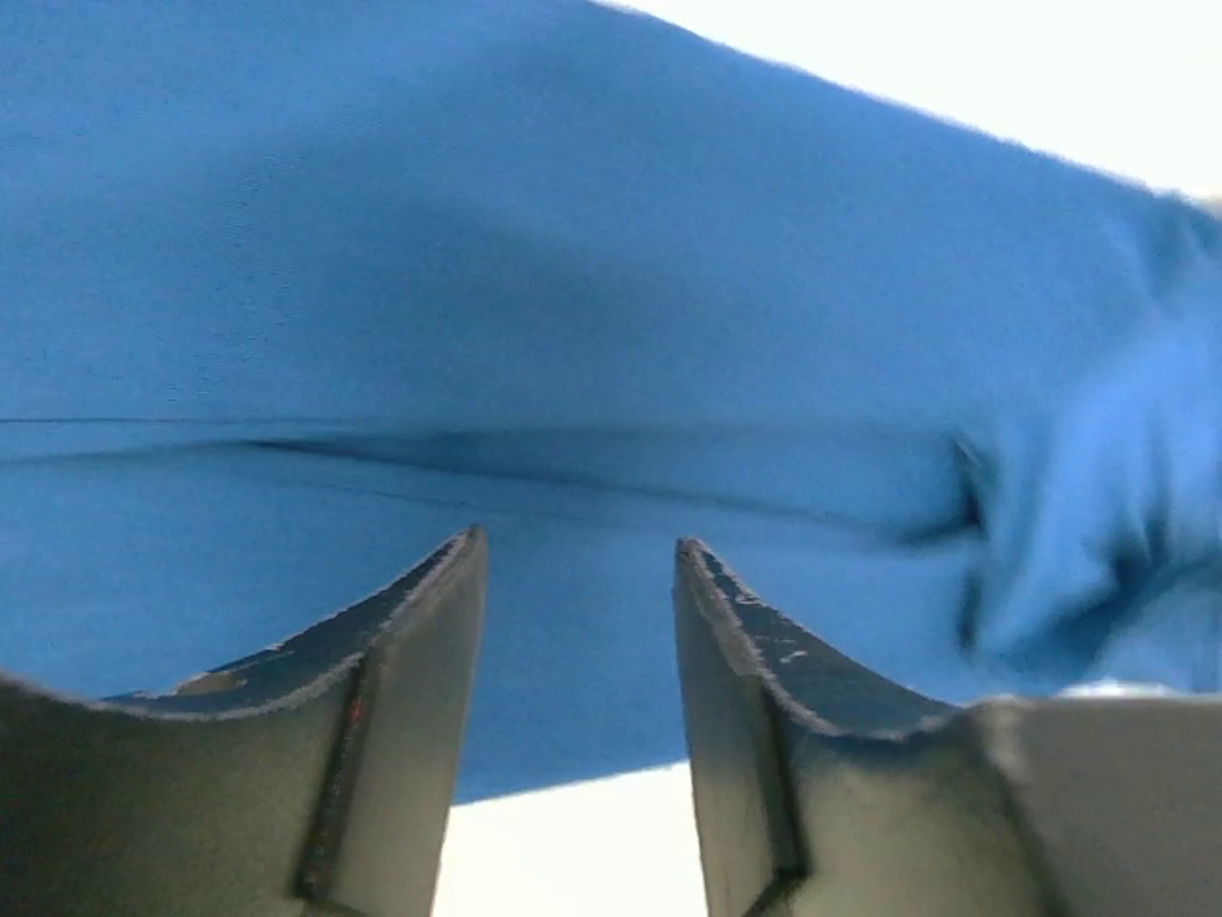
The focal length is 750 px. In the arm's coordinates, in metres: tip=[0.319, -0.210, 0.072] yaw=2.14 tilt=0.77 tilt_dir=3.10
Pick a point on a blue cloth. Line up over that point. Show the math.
Blue cloth: pixel (379, 276)
Spot straight below the gripper: (487, 480)
Error right in the picture ≈ -0.025 m
Error up in the picture ≈ 0.053 m
Picture right, in the arm's axes = (cos(yaw), sin(yaw)) = (cos(2.14), sin(2.14)) = (-0.539, 0.842)
Picture up, in the arm's axes = (-sin(yaw), cos(yaw)) = (-0.842, -0.539)
Move = error right · picture right + error up · picture up = -0.025 · (-0.539, 0.842) + 0.053 · (-0.842, -0.539) = (-0.031, -0.050) m
New position = tip + move = (0.319, -0.210) + (-0.031, -0.050) = (0.288, -0.260) m
Length of the move = √((-0.031)² + (-0.050)²) = 0.059 m
Lined up before the move (within 0.02 m)? 0.059 ≥ 0.02, so no
